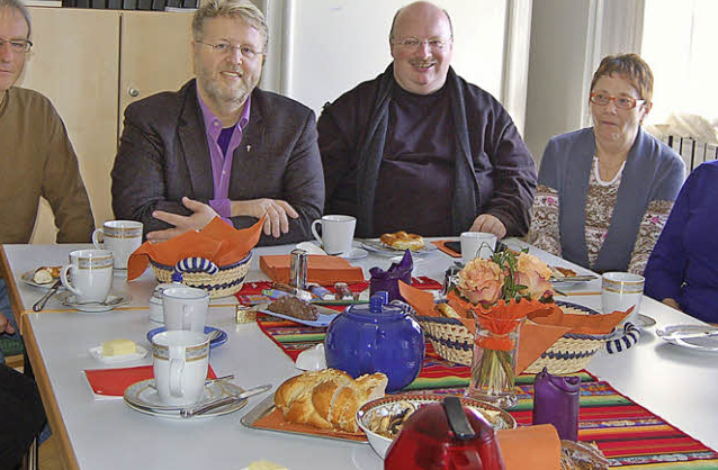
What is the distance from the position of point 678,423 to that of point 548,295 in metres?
0.29

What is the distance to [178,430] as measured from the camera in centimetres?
138

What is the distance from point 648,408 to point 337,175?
189 centimetres

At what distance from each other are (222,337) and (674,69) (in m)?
2.45

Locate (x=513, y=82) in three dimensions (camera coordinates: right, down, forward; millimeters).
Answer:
(596, -587, 4094)

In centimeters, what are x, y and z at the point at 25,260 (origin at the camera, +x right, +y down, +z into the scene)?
(-71, 5, 230)

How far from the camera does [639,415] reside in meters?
1.50

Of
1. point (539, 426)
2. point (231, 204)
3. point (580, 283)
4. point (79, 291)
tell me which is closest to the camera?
point (539, 426)

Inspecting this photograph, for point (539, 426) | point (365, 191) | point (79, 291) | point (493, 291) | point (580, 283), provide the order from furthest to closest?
point (365, 191), point (580, 283), point (79, 291), point (493, 291), point (539, 426)

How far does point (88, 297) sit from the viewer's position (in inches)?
75.8

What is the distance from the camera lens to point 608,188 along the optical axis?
2.88 m

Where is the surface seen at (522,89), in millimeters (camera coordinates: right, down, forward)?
(635, -565, 4125)

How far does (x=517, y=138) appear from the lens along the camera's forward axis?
10.9ft

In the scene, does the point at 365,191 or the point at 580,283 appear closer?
the point at 580,283

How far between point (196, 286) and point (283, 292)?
0.17 meters

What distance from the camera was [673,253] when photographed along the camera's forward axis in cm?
268

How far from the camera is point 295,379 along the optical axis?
1.43 m

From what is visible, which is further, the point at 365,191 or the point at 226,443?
the point at 365,191

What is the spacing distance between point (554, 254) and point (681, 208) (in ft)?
1.13

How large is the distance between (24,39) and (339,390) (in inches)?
68.1

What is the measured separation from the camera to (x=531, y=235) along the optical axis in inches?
116

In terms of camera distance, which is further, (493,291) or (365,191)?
(365,191)

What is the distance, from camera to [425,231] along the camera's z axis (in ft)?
10.6
